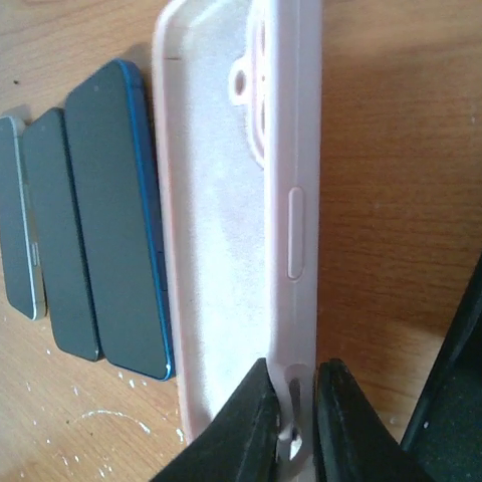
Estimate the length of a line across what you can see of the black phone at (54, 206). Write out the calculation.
Real span ≈ 14.6 cm
Opposite edges: (40, 116), (78, 355)
Apparent span = √((78 − 40)² + (355 − 116)²) = 242 px
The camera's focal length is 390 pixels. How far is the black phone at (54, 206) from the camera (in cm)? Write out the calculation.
Distance from the camera = focal length × real span ÷ apparent span = 390 × 14.6 ÷ 242 = 23.5 cm
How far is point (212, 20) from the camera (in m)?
0.120
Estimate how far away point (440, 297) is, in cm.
10.2
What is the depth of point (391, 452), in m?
0.056
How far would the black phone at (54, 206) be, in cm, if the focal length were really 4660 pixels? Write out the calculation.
Distance from the camera = focal length × real span ÷ apparent span = 4660 × 14.6 ÷ 242 = 281.1 cm
